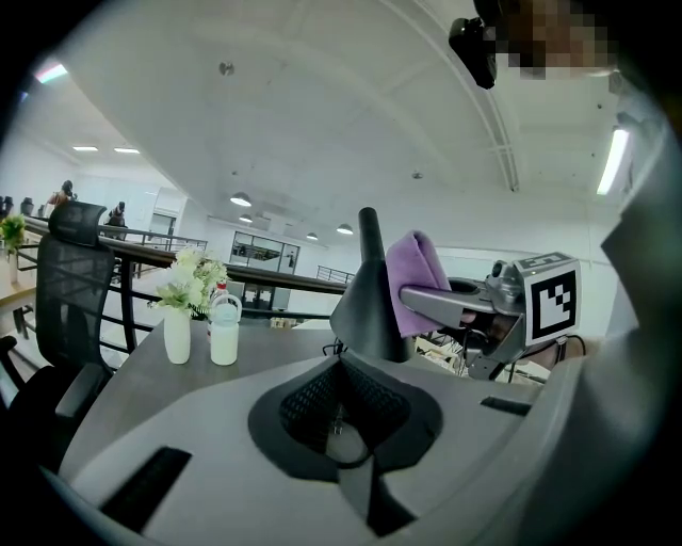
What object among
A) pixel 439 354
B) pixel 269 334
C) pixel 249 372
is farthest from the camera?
pixel 439 354

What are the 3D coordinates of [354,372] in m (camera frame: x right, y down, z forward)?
(0.008, 0.064, 0.094)

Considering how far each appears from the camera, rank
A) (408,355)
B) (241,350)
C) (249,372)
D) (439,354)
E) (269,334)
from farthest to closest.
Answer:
(439,354)
(269,334)
(241,350)
(249,372)
(408,355)

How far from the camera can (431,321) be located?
0.545ft

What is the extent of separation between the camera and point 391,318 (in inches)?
8.81

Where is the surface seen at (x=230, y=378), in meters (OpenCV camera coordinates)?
(-0.311, 0.295, 0.352)

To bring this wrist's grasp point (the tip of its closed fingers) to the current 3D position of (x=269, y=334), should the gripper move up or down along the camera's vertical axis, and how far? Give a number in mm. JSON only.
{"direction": "down", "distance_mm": 219}

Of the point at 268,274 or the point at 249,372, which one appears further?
the point at 268,274

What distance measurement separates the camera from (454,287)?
0.181 m

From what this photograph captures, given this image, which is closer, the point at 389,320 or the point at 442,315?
the point at 442,315

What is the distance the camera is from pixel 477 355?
0.433ft

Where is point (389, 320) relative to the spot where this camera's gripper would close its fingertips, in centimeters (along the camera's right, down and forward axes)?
(6.2, 1.5, 11.2)

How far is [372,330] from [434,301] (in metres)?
0.097

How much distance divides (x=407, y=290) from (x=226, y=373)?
20.57 inches

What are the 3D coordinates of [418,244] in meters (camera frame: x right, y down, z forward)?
(0.086, -0.032, 0.167)

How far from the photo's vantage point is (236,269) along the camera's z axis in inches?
27.55

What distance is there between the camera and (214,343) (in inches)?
15.13

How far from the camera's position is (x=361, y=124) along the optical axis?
6.780 feet

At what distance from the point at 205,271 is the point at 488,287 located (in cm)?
56.4

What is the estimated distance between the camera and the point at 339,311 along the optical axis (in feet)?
0.818

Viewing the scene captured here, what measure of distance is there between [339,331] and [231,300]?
1.258 feet

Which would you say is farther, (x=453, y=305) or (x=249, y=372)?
(x=249, y=372)

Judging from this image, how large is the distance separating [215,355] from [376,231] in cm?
56.5

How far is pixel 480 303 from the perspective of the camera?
0.413ft

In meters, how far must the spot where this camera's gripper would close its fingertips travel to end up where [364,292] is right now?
0.139

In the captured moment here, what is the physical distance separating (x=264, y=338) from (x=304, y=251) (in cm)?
632.3

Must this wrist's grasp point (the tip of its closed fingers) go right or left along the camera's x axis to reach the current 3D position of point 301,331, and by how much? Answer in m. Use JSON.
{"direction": "left", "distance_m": 0.213}
